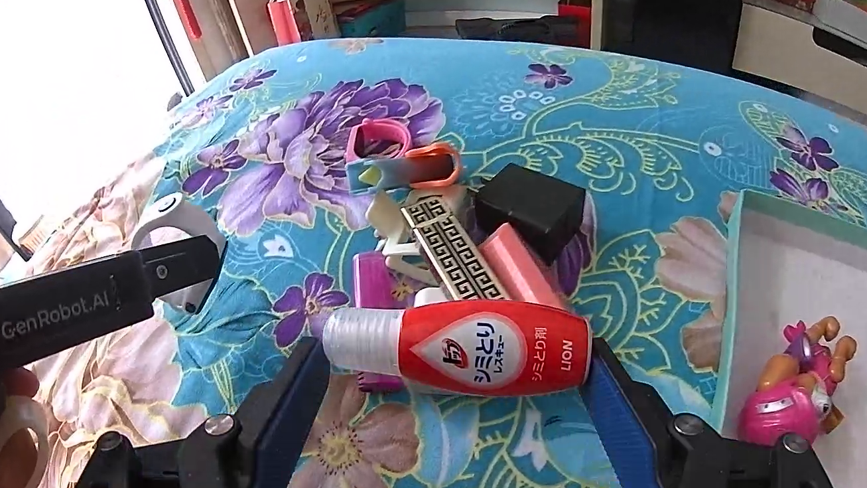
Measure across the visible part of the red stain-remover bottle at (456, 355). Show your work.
Physical size ≈ 2.5 cm
Opposite edges: (456, 301), (456, 392)
Size in pixels = 392 - 301 = 91 px
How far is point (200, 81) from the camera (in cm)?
129.9
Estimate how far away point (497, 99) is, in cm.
32.0
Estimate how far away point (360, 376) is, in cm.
17.1
